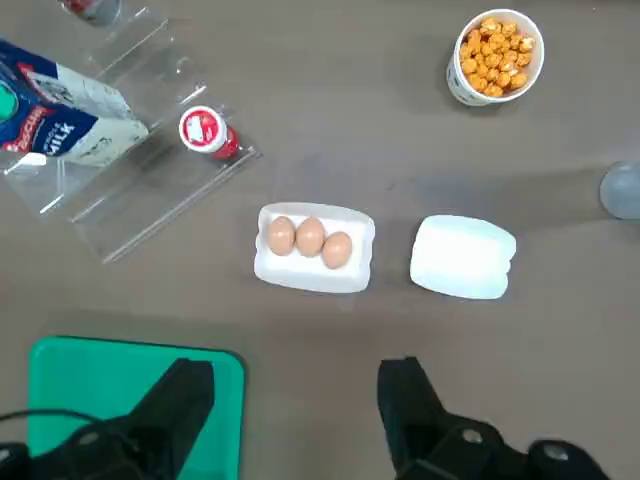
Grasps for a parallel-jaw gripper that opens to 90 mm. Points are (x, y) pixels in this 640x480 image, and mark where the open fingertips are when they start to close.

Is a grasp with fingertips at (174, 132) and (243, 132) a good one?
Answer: Yes

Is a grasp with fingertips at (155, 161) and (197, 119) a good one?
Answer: No

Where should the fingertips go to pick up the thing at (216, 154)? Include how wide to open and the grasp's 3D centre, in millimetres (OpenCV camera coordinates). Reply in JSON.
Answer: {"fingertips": [[194, 158], [223, 108]], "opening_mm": 75, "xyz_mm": [-148, -143, 500]}

